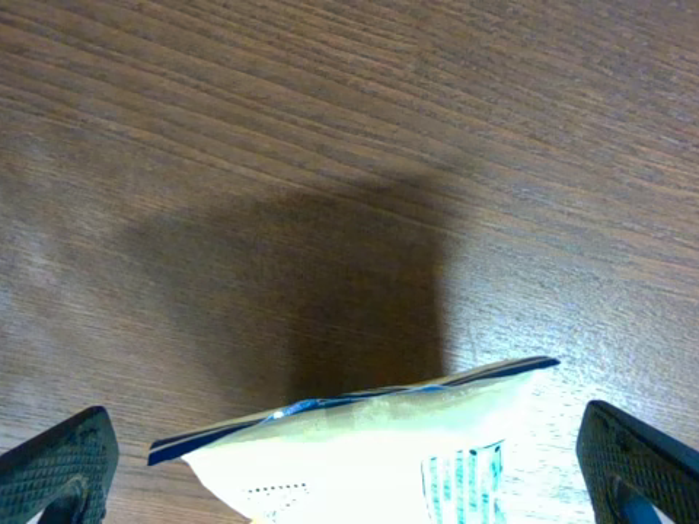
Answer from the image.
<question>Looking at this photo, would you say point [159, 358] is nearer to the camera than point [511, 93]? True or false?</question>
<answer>False.</answer>
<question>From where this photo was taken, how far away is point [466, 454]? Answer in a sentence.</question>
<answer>Point [466, 454] has a depth from the camera of 16.1 centimeters.</answer>
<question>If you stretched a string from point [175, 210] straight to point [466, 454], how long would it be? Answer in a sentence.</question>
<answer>Taking depth into account, point [175, 210] and point [466, 454] are 14.0 centimeters apart.</answer>
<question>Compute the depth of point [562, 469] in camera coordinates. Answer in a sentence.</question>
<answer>Looking through the camera, point [562, 469] is about 24.4 centimeters away.</answer>
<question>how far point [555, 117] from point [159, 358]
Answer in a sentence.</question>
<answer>The real-world distance between point [555, 117] and point [159, 358] is approximately 19.2 centimeters.</answer>
